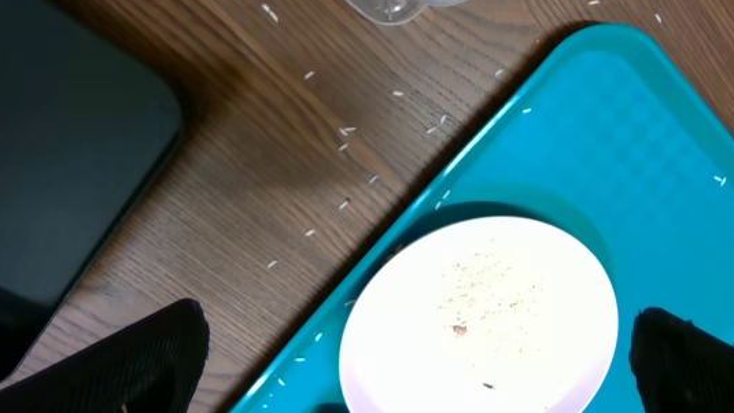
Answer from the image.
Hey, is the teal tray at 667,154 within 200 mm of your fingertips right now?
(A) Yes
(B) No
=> (B)
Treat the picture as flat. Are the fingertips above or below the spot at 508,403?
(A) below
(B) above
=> (B)
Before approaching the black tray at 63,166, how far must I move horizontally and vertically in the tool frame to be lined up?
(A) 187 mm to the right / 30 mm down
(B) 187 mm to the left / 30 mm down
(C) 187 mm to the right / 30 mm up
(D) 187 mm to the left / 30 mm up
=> (B)
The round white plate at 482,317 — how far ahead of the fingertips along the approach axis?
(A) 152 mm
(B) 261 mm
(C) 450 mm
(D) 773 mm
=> (A)
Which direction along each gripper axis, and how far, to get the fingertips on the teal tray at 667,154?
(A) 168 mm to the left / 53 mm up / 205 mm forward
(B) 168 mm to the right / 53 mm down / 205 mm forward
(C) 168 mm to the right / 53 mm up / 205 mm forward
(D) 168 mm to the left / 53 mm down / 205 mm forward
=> (B)
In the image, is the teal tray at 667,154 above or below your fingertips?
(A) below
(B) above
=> (B)
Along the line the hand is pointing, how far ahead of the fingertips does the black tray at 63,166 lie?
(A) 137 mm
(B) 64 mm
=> (A)
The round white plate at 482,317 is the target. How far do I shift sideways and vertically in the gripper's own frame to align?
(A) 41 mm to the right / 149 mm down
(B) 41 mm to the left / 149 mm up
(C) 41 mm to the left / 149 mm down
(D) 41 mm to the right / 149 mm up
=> (A)
